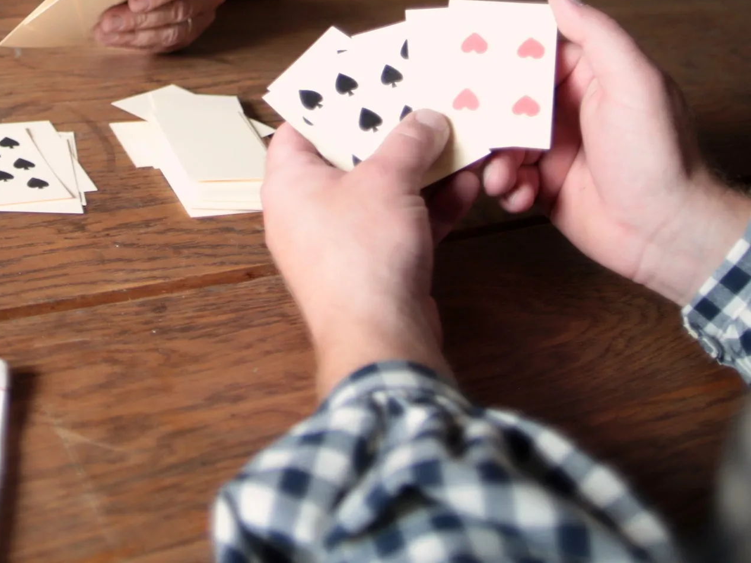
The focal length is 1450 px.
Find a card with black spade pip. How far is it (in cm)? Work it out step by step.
Location: (377, 85)
Endpoints: (370, 154), (384, 26)
Apparent size = √((384 − 370)² + (154 − 26)²) = 129 px
Actual size ≈ 7.9 cm
Distance from the camera = focal length × actual size / apparent size = 1450 × 7.9 / 129 = 88.8 cm
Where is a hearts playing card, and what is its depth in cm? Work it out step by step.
Location: (487, 69)
Endpoints: (432, 8), (548, 147)
Apparent size = √((548 − 432)² + (147 − 8)²) = 181 px
Actual size ≈ 10.9 cm
Distance from the camera = focal length × actual size / apparent size = 1450 × 10.9 / 181 = 87.3 cm
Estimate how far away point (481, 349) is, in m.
0.784
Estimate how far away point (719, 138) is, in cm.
103.3
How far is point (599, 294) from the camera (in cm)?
84.1
